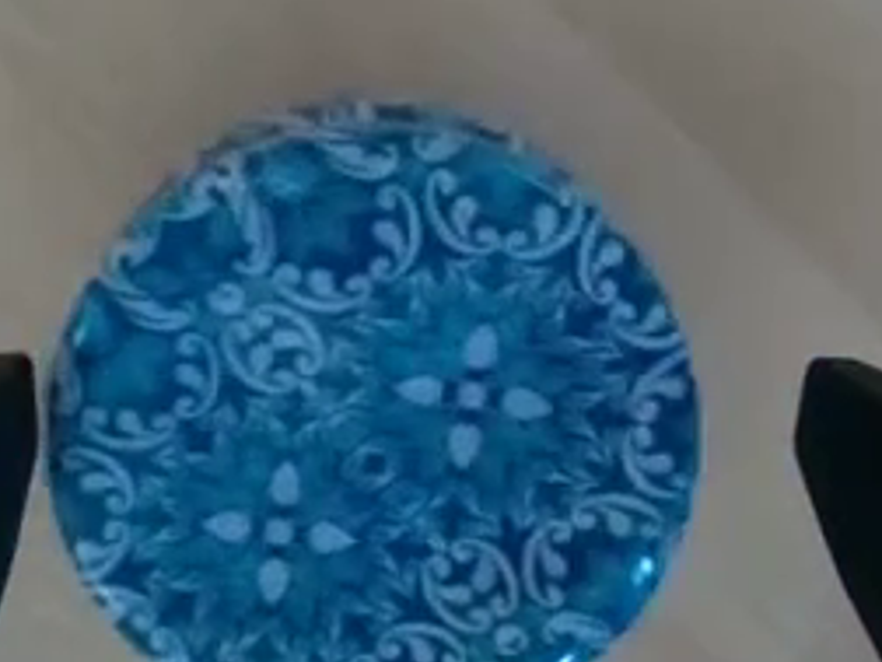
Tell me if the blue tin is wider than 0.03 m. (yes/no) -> Yes
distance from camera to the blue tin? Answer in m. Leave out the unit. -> 0.103
